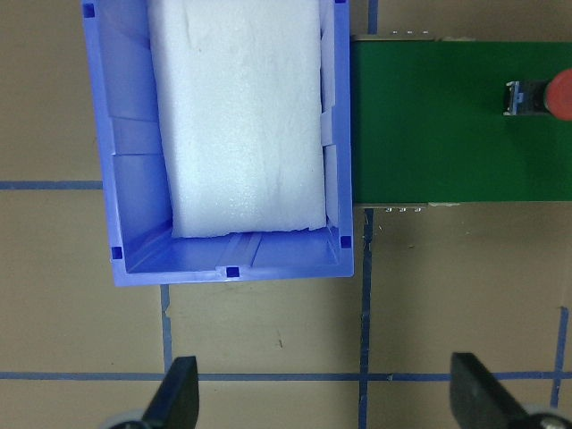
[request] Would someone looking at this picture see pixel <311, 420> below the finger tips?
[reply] yes
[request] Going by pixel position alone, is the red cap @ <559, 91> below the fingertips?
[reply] no
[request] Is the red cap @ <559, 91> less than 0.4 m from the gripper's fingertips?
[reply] yes
